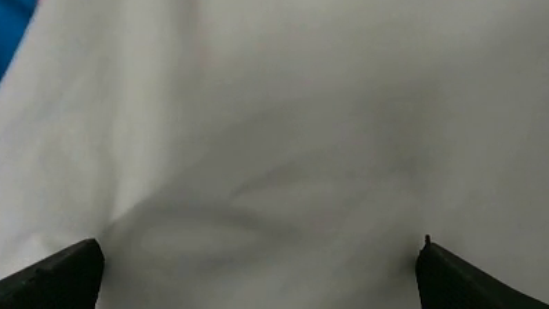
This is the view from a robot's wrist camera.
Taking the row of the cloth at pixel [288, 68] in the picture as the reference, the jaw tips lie below it.
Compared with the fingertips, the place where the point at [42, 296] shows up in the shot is lower.
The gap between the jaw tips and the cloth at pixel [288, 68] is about 2.1 inches.
